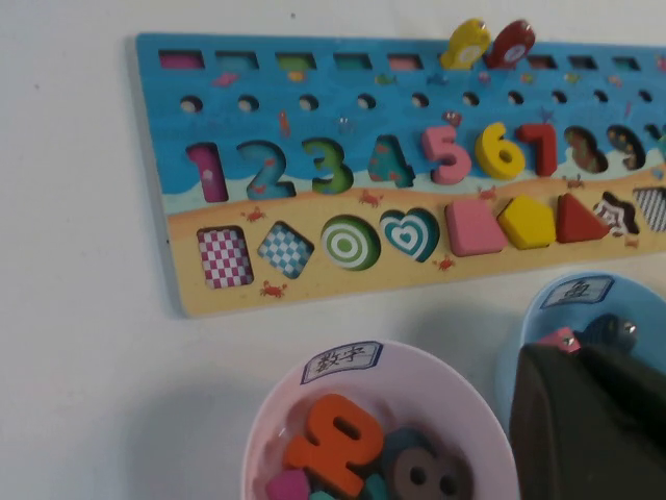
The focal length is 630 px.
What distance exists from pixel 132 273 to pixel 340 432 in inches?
4.87

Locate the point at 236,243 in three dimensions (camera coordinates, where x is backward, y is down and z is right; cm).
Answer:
(-32.4, -0.7, -5.0)

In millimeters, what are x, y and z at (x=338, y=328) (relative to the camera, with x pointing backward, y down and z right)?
(-322, 37, 2)

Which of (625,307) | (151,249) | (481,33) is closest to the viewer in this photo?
(151,249)

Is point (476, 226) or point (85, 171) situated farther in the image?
point (476, 226)

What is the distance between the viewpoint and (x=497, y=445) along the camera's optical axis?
26.6 centimetres

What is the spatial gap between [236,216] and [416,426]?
0.139 m

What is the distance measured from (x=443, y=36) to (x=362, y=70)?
8.1 centimetres

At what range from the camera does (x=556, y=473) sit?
0.071m

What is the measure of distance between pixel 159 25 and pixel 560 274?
0.282 m

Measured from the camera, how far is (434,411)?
28.6cm

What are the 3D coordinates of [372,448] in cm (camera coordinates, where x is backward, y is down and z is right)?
(-28.0, 8.5, 1.6)

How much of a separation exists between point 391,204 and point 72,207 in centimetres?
16.9

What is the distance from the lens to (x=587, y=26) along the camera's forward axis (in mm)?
506

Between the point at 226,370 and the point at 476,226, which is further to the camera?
the point at 476,226

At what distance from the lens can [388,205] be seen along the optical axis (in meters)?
0.362

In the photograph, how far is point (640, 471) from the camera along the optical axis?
70 mm

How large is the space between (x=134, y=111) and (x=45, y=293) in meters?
0.114

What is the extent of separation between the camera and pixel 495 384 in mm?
328

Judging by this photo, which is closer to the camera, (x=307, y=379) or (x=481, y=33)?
(x=307, y=379)

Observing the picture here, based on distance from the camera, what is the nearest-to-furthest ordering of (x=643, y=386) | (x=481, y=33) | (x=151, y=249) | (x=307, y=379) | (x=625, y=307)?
1. (x=643, y=386)
2. (x=307, y=379)
3. (x=151, y=249)
4. (x=625, y=307)
5. (x=481, y=33)

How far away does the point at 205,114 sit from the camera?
0.355 m

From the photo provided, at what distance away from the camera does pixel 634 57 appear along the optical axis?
0.498 m
